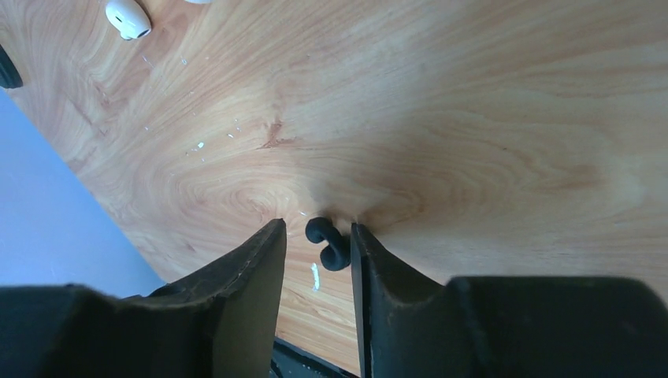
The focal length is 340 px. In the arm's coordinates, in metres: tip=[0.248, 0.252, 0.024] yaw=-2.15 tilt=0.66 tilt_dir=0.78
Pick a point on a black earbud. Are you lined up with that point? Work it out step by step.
Black earbud: pixel (332, 239)
Where the gripper would land if lowered straight down: (332, 212)
Offset right in the picture ≈ 0.006 m
Offset up in the picture ≈ -0.007 m
Picture right, in the arm's axes = (cos(yaw), sin(yaw)) = (cos(-2.15), sin(-2.15)) = (-0.547, -0.837)
Picture up, in the arm's axes = (-sin(yaw), cos(yaw)) = (0.837, -0.547)
Move = offset right · picture right + offset up · picture up = 0.006 · (-0.547, -0.837) + (-0.007) · (0.837, -0.547) = (-0.009, -0.001) m
Goal = tip + move = (0.248, 0.252) + (-0.009, -0.001) = (0.239, 0.251) m
Length of the move = √((-0.009)² + (-0.001)²) = 0.009 m
Lined up (within 0.02 m)? 0.009 < 0.02, so yes
